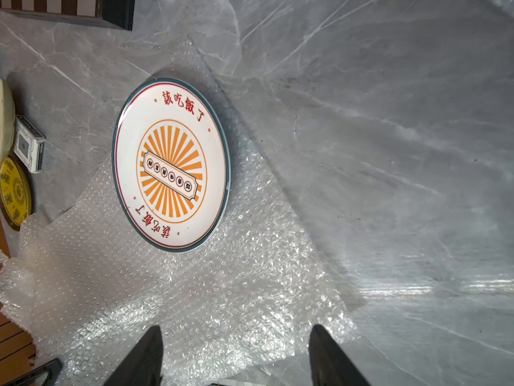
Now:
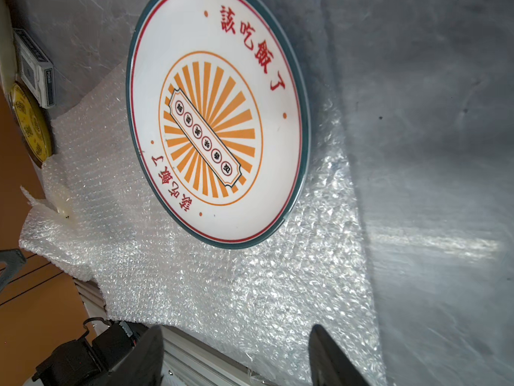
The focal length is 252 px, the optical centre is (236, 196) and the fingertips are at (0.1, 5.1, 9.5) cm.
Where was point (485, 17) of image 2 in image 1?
[291, 89]
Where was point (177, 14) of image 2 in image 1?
[145, 98]
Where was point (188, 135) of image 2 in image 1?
[159, 178]
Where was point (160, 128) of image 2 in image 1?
[139, 185]
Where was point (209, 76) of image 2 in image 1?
[168, 135]
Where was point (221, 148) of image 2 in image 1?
[181, 174]
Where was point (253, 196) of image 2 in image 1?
[207, 196]
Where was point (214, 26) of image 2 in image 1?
[167, 104]
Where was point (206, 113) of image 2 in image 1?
[169, 158]
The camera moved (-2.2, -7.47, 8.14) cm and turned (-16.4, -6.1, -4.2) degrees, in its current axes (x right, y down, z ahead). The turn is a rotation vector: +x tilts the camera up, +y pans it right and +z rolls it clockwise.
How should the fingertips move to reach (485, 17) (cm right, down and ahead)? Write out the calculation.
Match in image 1: (291, 89)
Lens distortion: small
With the camera's turn undone = (291, 89) rotated by (16.4, 6.1, 4.2) degrees = (346, -10)
Parallax in x = 346 − 485 = -139 px
Pixels from centre = 346 − 236 = 110 px
Depth = (focal length × move right − pixels from centre × move ahead) / parallax = (252 × (-2.2) − 110 × 8.14) / (-139) = (-554.4 − 895.4) / (-139) = -1449.8 / (-139) = 10.4 cm
Right of the camera ≈ 10.3 cm
Down from the camera ≈ -6.9 cm
From the fingertips = (right, down, depth) − fingertips = (10.3, -6.9, 10.4) − (0.1, 5.1, 9.5) = (10.2, -12.0, 0.9) cm
Is that point where the fingertips would close? no
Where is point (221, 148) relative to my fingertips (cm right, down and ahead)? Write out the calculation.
Match in image 1: (181, 174)
Lens distortion: small
With the camera's turn undone = (181, 174) rotated by (16.4, 6.1, 4.2) degrees = (210, 95)
Parallax in y = 95 − 148 = -53 px
Pixels from centre = 95 − 196 = -101 px
Depth = (focal length × move down − pixels from centre × move ahead) / parallax = (252 × (-7.47) − (-101) × 8.14) / (-53) = (-1882.44 − (-822.14)) / (-53) = -1060.3 / (-53) = 20.0 cm
Right of the camera ≈ -1.2 cm
Down from the camera ≈ -3.6 cm
From the fingertips = (right, down, depth) − fingertips = (-1.2, -3.6, 20.0) − (0.1, 5.1, 9.5) = (-1.3, -8.7, 10.5) cm
Is that point where the fingertips would close? no
